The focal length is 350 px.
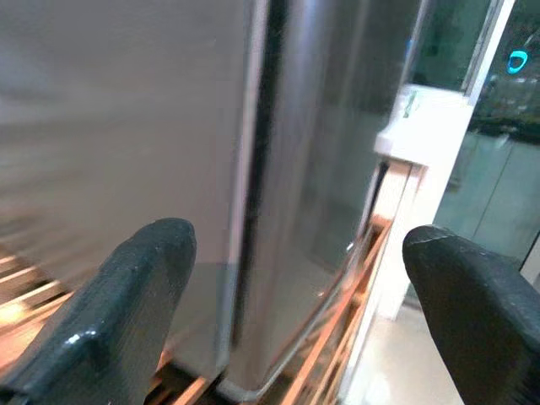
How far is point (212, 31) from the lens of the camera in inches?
7.89

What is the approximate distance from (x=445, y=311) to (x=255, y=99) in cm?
15.8

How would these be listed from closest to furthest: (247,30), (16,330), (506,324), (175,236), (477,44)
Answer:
(506,324) < (175,236) < (247,30) < (16,330) < (477,44)

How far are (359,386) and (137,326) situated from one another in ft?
3.612

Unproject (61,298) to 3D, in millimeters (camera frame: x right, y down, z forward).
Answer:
(-204, 92, 331)

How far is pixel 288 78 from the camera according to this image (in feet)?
0.631

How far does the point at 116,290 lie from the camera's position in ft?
0.203

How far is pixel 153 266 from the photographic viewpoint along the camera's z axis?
71 millimetres

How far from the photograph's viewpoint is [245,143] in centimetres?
21.6

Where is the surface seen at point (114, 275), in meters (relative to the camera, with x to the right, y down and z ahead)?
(-0.030, 0.014, 0.065)

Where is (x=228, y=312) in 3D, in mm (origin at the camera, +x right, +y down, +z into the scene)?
(-35, 89, 278)

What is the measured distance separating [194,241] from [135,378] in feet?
0.137

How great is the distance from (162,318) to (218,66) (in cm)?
16.9

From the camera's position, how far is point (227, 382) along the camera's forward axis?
0.307 m

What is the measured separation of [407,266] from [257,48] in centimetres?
14.7

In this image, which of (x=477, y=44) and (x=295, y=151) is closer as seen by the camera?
(x=295, y=151)

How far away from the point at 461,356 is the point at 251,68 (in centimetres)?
17.4

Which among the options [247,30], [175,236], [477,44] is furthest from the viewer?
[477,44]

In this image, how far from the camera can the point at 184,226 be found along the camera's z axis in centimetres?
9.3

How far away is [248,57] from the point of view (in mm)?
196

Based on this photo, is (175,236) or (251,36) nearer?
(175,236)

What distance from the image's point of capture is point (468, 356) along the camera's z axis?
7.2cm
